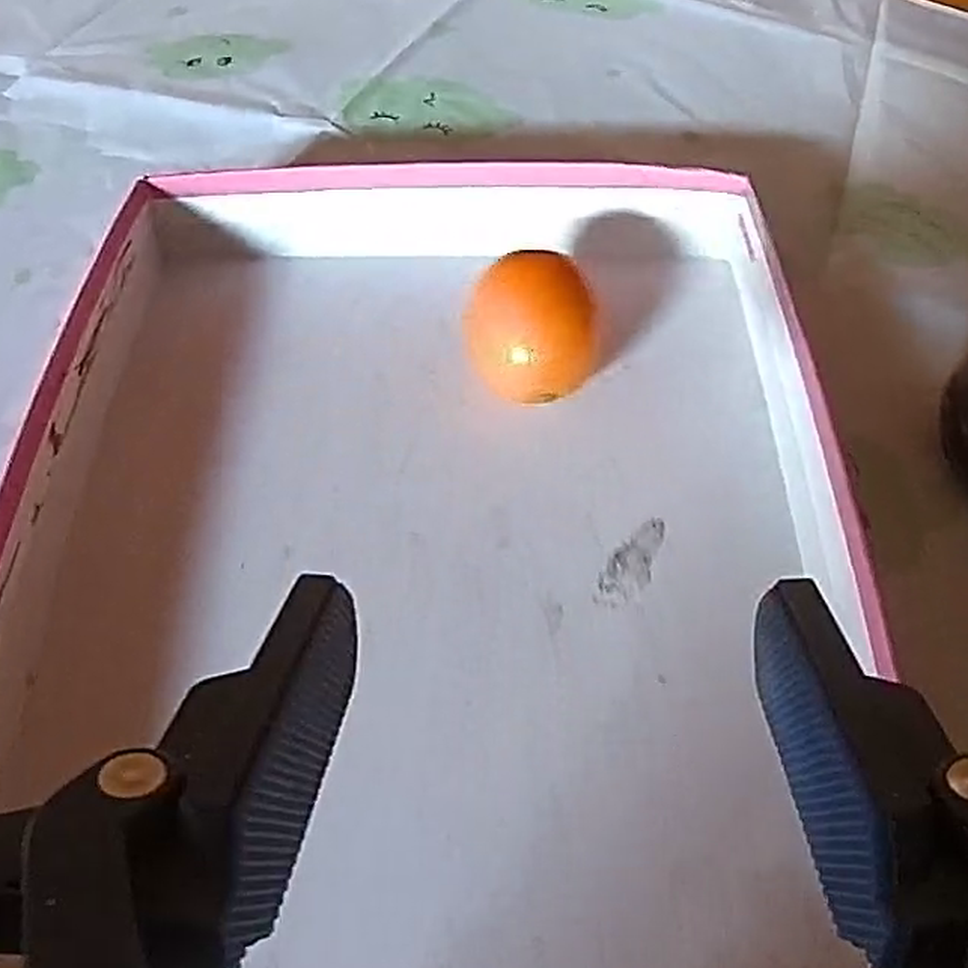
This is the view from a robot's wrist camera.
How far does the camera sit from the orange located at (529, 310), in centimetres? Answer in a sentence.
The range from the camera to the orange located at (529, 310) is 22.6 centimetres.

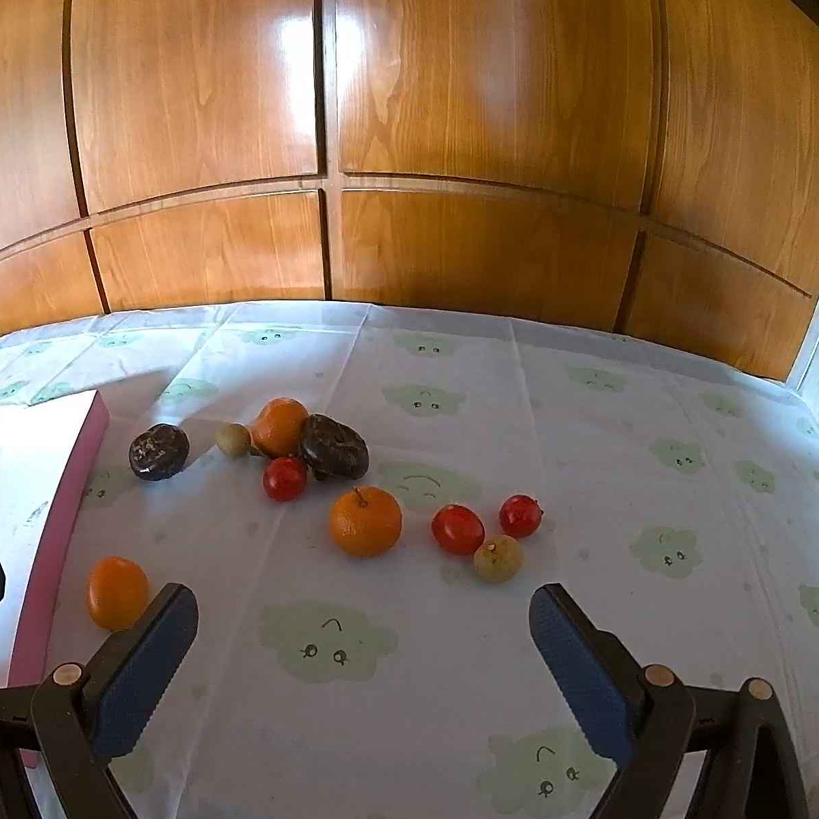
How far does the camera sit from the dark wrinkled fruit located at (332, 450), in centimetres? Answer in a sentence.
The range from the camera to the dark wrinkled fruit located at (332, 450) is 25.3 centimetres.

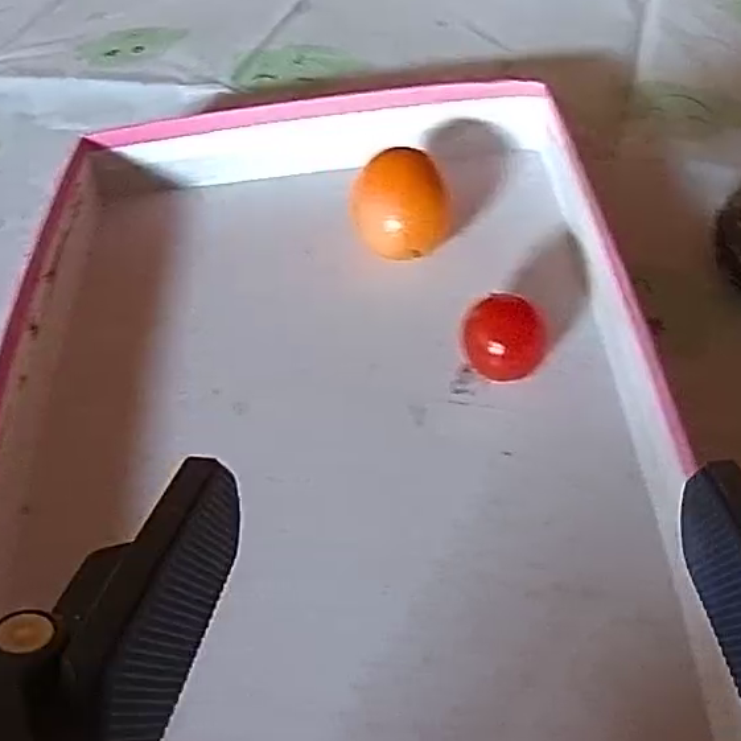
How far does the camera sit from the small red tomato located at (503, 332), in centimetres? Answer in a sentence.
The range from the camera to the small red tomato located at (503, 332) is 22.7 centimetres.

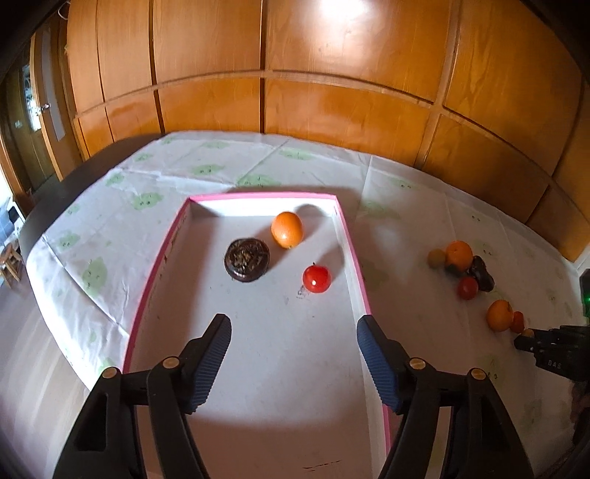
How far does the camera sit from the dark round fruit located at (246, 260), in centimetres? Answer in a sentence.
The range from the camera to the dark round fruit located at (246, 260) is 19.9 centimetres.

